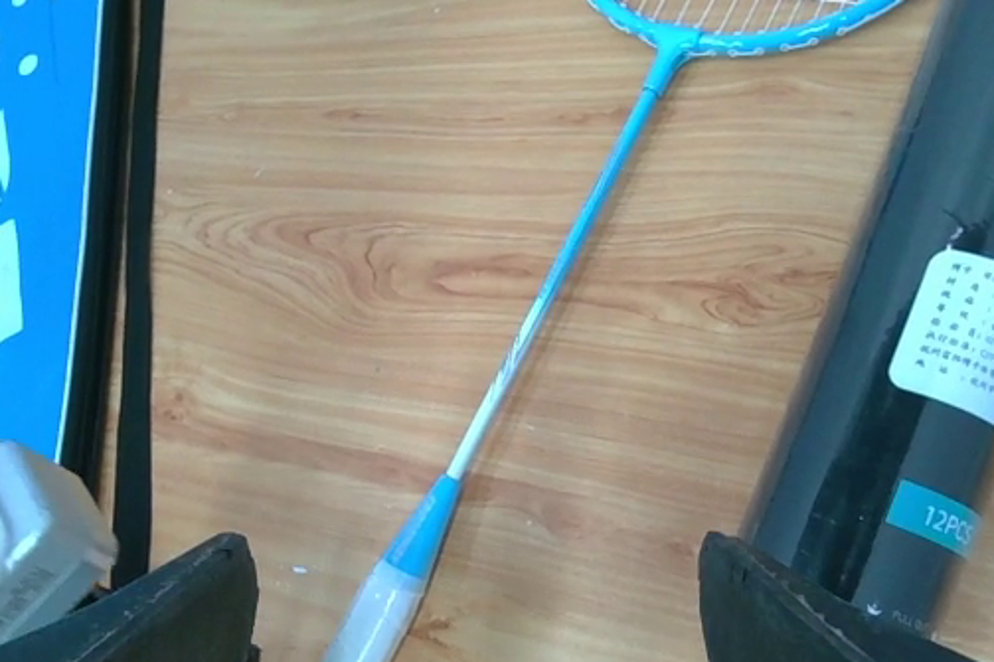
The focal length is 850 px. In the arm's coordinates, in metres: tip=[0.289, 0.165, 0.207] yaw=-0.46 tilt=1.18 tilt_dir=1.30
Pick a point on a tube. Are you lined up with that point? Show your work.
Tube: at (902, 423)
Where the gripper would land if it went straight down: (678, 618)
Error right in the image ≈ 0.080 m
Error up in the image ≈ 0.048 m
Image right, in the arm's axes = (cos(yaw), sin(yaw)) = (cos(-0.46), sin(-0.46)) = (0.896, -0.444)
Image up, in the arm's axes = (-sin(yaw), cos(yaw)) = (0.444, 0.896)
Move = error right · image right + error up · image up = 0.080 · (0.896, -0.444) + 0.048 · (0.444, 0.896) = (0.093, 0.007) m
Target = tip + move = (0.289, 0.165) + (0.093, 0.007) = (0.382, 0.172) m
Length of the move = √(0.093² + 0.007²) = 0.093 m
Lined up (within 0.02 m)? 0.093 ≥ 0.02, so no
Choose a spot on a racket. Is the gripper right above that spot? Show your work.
Racket: at (698, 18)
Where the gripper would land if it went straight down: (678, 618)
Error right in the image ≈ 0.027 m
Error up in the image ≈ 0.251 m
Image right, in the arm's axes = (cos(yaw), sin(yaw)) = (cos(-0.46), sin(-0.46)) = (0.896, -0.444)
Image up, in the arm's axes = (-sin(yaw), cos(yaw)) = (0.444, 0.896)
Move = error right · image right + error up · image up = 0.027 · (0.896, -0.444) + 0.251 · (0.444, 0.896) = (0.136, 0.213) m
Target = tip + move = (0.289, 0.165) + (0.136, 0.213) = (0.425, 0.378) m
Length of the move = √(0.136² + 0.213²) = 0.253 m
Lined up (within 0.02 m)? 0.253 ≥ 0.02, so no
